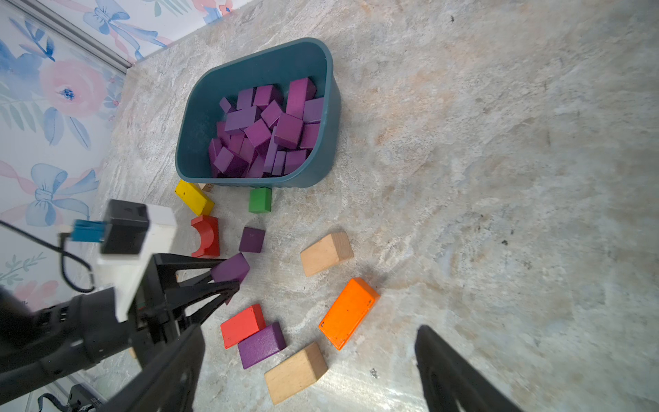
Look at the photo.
[request] Please determine how far apart the point at (x=440, y=183) and the point at (x=267, y=233) are. (in cm)
[reply] 23.0 cm
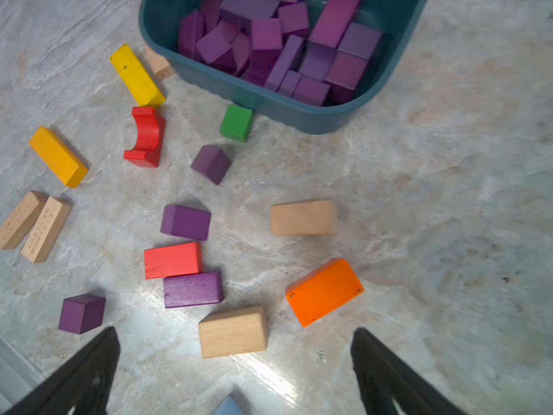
[request] Please determine how far apart the point at (x=13, y=319) and the point at (x=387, y=196) are. (in cm)
[reply] 46.0 cm
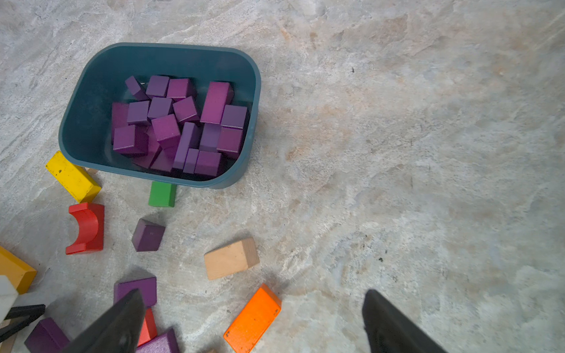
[request] Please determine how far apart the point at (x=221, y=349) and the point at (x=321, y=6) are. (in cm)
[reply] 47.5 cm
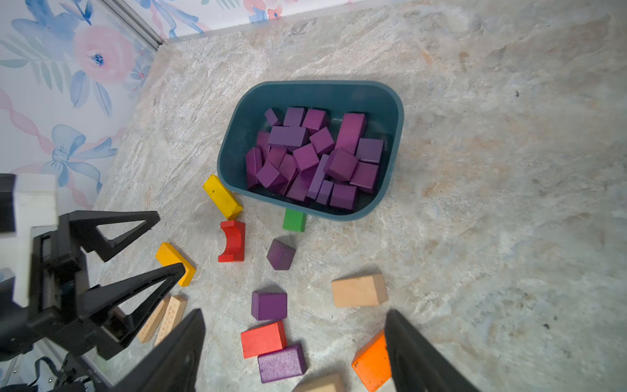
[request] Please determine how far apart the point at (x=536, y=303) and the point at (x=57, y=41) are. (in cm)
[reply] 94.8 cm
